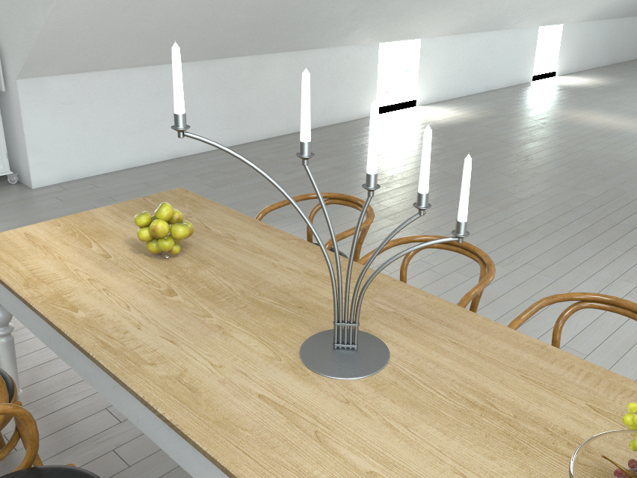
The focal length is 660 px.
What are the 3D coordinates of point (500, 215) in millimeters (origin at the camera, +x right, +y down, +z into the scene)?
(1447, -184, 5218)

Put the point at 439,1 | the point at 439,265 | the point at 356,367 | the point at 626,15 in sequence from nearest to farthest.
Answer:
the point at 356,367, the point at 439,265, the point at 439,1, the point at 626,15

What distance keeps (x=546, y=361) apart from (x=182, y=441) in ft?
3.42

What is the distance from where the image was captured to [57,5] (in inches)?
177

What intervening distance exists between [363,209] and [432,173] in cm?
457

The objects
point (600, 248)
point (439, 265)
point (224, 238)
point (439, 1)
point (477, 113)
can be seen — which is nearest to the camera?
point (224, 238)

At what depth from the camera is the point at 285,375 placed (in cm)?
185

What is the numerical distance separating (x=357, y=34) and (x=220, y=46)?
6.36 ft

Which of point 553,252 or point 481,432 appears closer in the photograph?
point 481,432

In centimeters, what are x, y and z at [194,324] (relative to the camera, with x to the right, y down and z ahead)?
(-39, 26, 209)

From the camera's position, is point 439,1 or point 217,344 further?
point 439,1

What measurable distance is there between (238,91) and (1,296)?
4627 millimetres

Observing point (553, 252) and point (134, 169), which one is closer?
point (553, 252)

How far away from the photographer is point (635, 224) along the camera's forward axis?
5085 millimetres

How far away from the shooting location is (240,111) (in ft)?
22.6

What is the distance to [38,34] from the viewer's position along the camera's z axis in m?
4.75

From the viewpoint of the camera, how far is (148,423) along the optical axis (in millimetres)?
1861

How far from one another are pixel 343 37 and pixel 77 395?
5.44 meters

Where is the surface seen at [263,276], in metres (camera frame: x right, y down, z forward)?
(-0.20, 0.13, 2.40)

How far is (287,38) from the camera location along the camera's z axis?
6742 millimetres

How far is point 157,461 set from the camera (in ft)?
8.77

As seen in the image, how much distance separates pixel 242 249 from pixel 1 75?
3788 millimetres

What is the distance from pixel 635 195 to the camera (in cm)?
572
